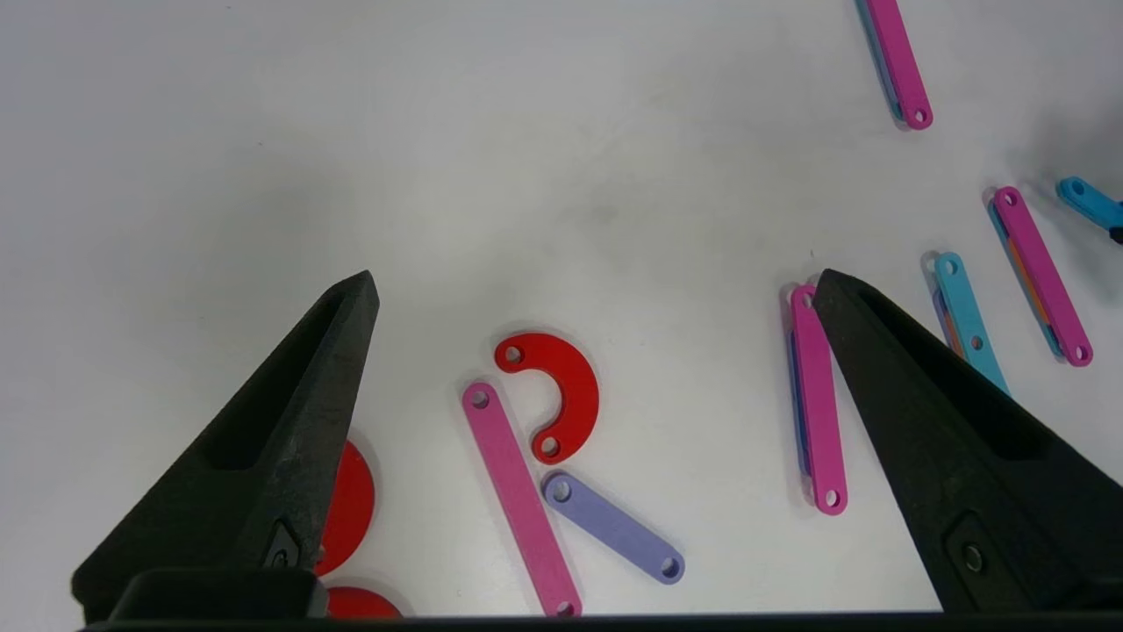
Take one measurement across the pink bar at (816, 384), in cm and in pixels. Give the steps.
Physical span ≈ 13.1 cm
Opposite edges: (804, 285), (832, 514)
Span in the image = sqrt((832 - 804)^2 + (514 - 285)^2) = 231 px
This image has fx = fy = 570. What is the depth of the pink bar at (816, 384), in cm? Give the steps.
Distance = focal length * physical span / span in the image = 570 * 13.1 / 231 = 32.3 cm
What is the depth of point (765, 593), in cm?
31.0
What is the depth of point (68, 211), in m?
0.262
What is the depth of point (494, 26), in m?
0.322
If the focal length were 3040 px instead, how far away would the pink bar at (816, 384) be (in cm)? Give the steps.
Distance = focal length * physical span / span in the image = 3040 * 13.1 / 231 = 172.4 cm
